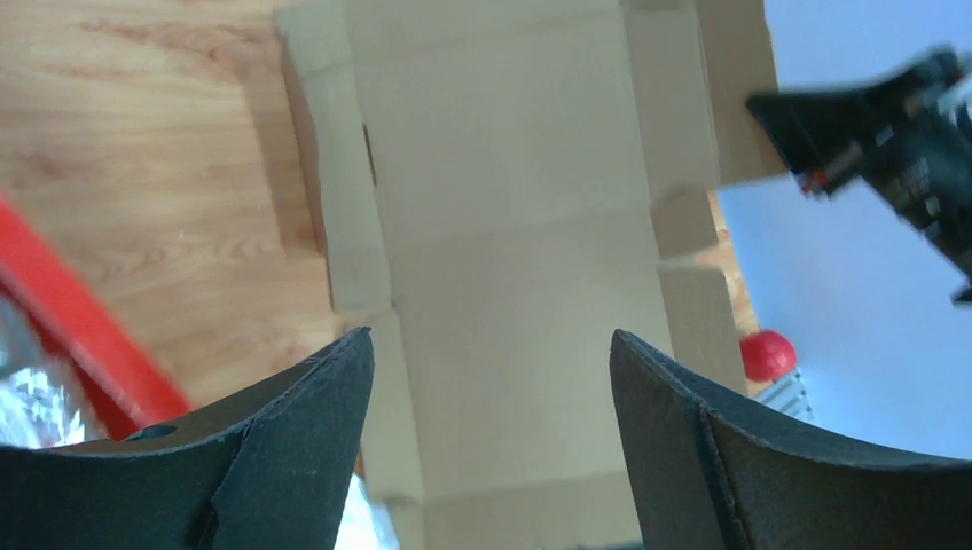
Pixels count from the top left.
Operator: Gripper needs to go left or right to reach the red basket seen at [136, 400]?
Robot: Left
Operator: You're trying to reach the box seen at [524, 131]. Move left or right?
Robot: Right
Operator: Distance from the jaw tips to the box seen at [524, 131] along the approach axis (cm)?
Robot: 31.3 cm
